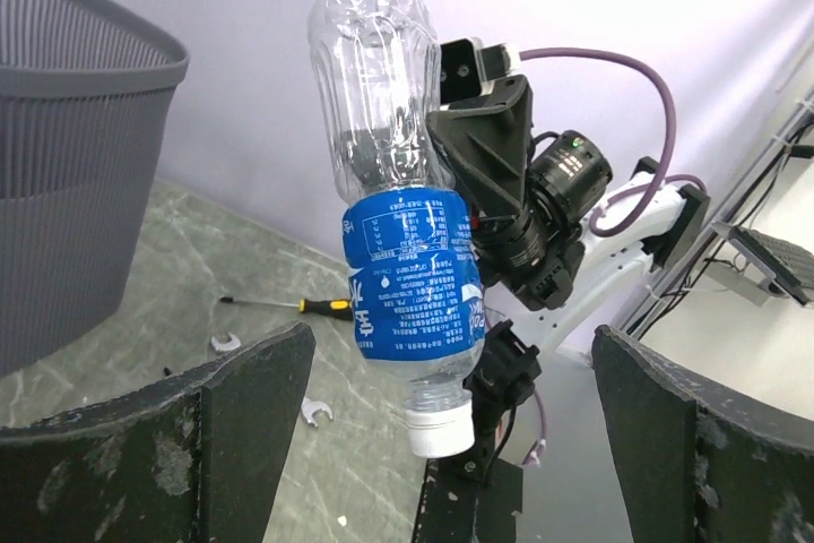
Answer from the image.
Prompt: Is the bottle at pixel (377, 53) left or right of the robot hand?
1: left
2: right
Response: 1

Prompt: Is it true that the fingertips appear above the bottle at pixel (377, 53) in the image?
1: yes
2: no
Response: 2

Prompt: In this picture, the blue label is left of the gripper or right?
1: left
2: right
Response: 1

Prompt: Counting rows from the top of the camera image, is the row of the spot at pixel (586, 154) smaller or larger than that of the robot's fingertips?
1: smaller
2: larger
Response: 1

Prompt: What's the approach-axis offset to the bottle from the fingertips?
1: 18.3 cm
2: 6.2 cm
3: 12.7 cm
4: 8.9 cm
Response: 3

